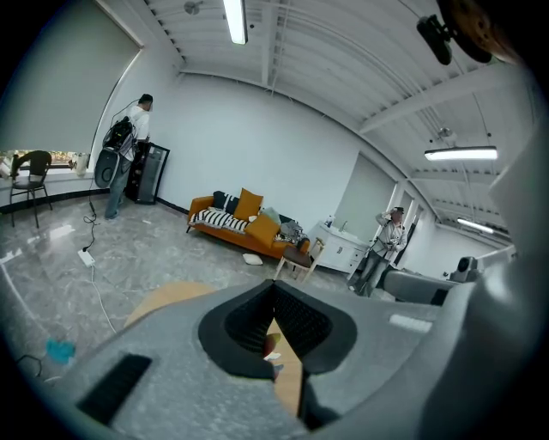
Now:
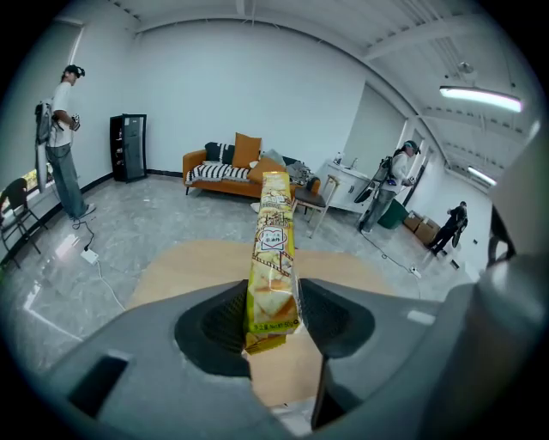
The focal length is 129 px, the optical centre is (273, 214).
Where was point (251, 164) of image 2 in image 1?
[250, 218]
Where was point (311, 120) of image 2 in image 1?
[308, 186]
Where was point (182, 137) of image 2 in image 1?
[195, 180]
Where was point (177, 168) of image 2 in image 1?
[184, 205]
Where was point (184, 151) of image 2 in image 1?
[195, 195]
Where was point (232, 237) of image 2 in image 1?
[219, 283]
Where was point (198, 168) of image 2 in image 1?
[203, 212]
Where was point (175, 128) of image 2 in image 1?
[191, 170]
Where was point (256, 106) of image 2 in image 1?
[263, 168]
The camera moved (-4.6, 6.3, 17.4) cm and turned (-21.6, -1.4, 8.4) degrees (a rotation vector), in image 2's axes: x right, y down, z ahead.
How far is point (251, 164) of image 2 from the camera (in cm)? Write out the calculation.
Match in image 1: (250, 218)
Lens distortion: small
Without the rotation = (250, 218) rotated by (21.6, 1.4, -8.4) degrees = (249, 171)
Shift in y = 171 − 164 = 7 px, too small to triangulate
Depth by eye ≈ 169.0 cm
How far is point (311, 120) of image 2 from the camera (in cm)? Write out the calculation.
Match in image 1: (308, 186)
Lens distortion: too large to triangulate
Depth by eye ≈ 170.1 cm
